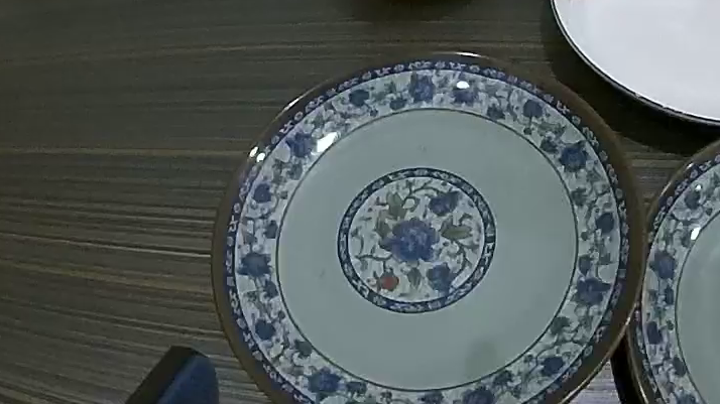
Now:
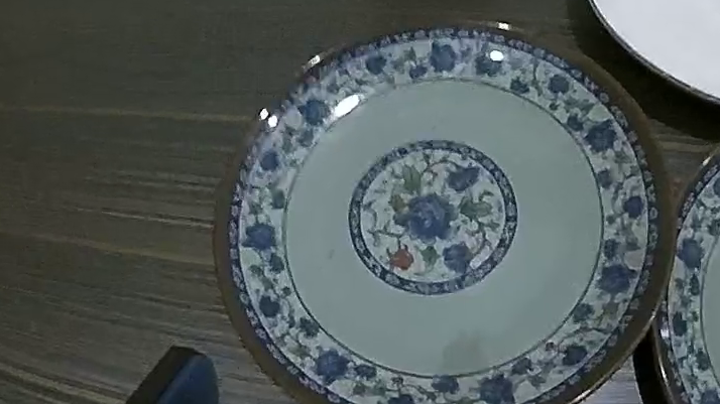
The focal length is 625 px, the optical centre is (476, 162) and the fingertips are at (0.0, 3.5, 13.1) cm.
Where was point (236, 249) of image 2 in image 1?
[232, 277]
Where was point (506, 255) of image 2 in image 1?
[486, 273]
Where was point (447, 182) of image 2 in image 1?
[428, 207]
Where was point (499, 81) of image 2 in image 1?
[476, 108]
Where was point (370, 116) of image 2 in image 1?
[355, 147]
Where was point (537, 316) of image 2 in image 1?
[517, 331]
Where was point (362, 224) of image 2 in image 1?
[350, 249]
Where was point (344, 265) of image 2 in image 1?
[334, 288]
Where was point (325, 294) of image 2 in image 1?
[317, 316]
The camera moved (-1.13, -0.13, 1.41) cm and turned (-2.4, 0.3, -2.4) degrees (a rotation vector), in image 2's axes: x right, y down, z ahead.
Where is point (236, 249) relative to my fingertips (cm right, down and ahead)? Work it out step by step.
In image 1: (232, 277)
Lens distortion: too large to triangulate
Estimated depth: about 25.0 cm
Right of the camera: about -10.2 cm
Down from the camera: about 3.7 cm
Offset = (right, down, depth) - fingertips = (-10.2, 3.7, 25.0) - (0.0, 3.5, 13.1) = (-10.2, 0.2, 11.9) cm
Would the fingertips close on that exact spot? no
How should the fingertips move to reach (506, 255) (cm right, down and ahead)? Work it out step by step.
In image 1: (486, 273)
Lens distortion: small
With the camera's turn undone = (486, 273) rotated by (2.4, -0.3, 2.4) degrees = (479, 246)
Shift in x = 479 - 506 = -27 px
Pixels from centre = 479 - 476 = 3 px
Depth = (focal length * move right - pixels from centre * move ahead) / shift = (625 * (-1.13) - 3 * 1.41) / (-27) = (-706.25 - 4.23) / (-27) = -710.48 / (-27) = 26.3 cm
Right of the camera = (x - centre x) * depth / focal length = (506 - 476) * 26.3 / 625 = 1.3 cm
Down from the camera = (y - centre y) * depth / focal length = (255 - 162) * 26.3 / 625 = 3.9 cm
Offset = (right, down, depth) - fingertips = (1.3, 3.9, 26.3) - (0.0, 3.5, 13.1) = (1.3, 0.4, 13.2) cm
Would the fingertips close on that exact spot? no
